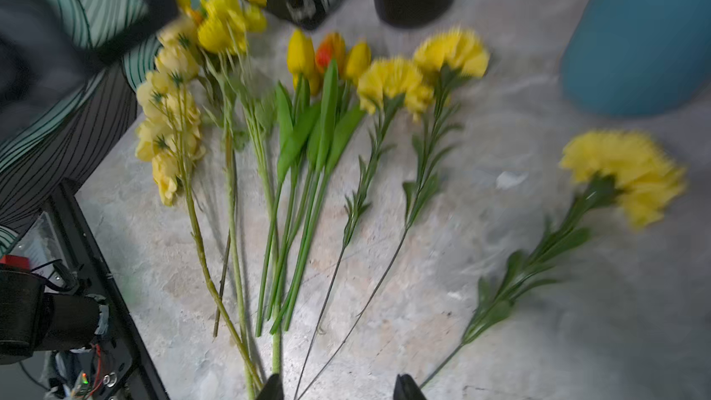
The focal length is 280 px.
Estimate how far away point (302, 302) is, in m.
0.301
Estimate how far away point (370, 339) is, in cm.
26.7
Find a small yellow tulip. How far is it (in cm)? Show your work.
Position in the image: (358, 60)
Edge pixels: (347, 79), (367, 44)
Size in the image = √((367 - 347)² + (79 - 44)²) = 40 px
Actual size ≈ 4.6 cm
Depth = focal length × actual size / size in the image = 280 × 4.6 / 40 = 32.2 cm
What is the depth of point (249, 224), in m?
0.355
